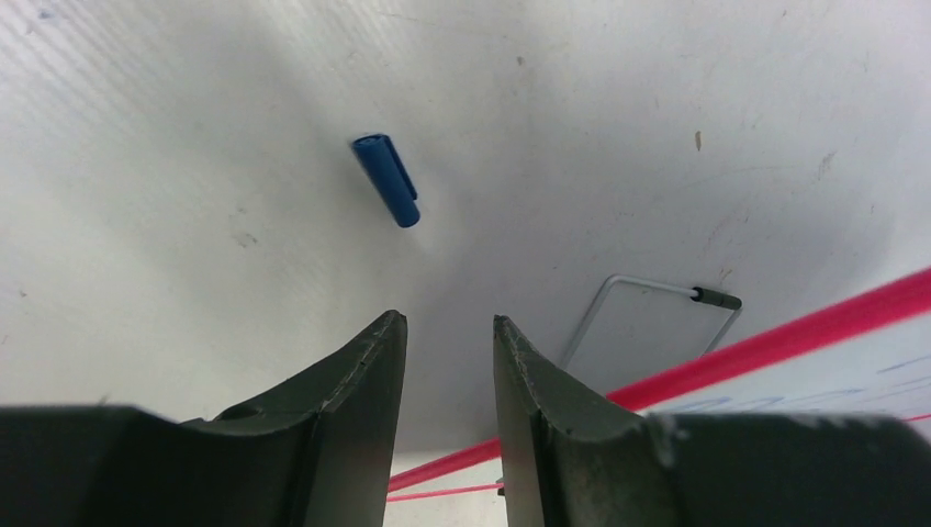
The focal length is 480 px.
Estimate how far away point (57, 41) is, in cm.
13.4
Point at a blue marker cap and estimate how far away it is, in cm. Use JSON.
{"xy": [388, 178], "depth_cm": 18.9}
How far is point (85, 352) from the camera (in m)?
0.18
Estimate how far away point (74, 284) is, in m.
0.17
